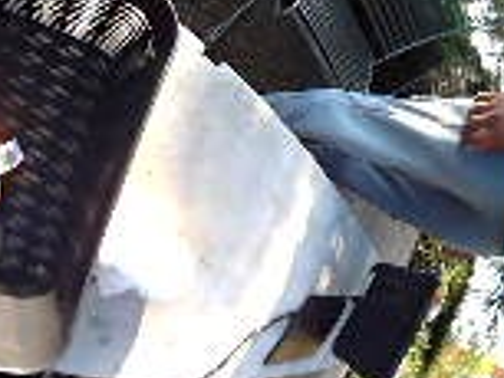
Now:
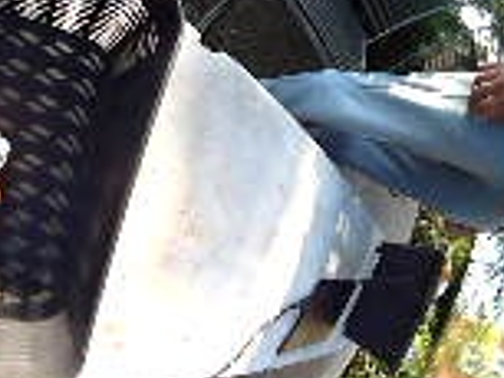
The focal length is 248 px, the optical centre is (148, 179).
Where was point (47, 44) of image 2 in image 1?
[60, 47]
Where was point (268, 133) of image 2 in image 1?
[266, 145]
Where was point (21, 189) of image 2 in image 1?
[26, 176]
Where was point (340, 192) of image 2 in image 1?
[337, 209]
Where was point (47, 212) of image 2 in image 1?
[48, 199]
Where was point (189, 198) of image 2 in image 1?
[182, 202]
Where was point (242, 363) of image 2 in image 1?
[227, 370]
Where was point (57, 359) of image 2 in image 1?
[42, 341]
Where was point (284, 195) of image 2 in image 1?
[279, 208]
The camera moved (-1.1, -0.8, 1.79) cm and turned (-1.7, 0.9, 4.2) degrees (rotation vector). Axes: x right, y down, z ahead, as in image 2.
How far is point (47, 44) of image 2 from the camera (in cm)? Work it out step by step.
In image 1: (60, 47)
Lens distortion: too large to triangulate
Depth ≈ 24.6 cm
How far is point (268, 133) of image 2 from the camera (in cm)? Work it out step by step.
In image 1: (266, 145)
Lens distortion: too large to triangulate
Depth ≈ 40.6 cm
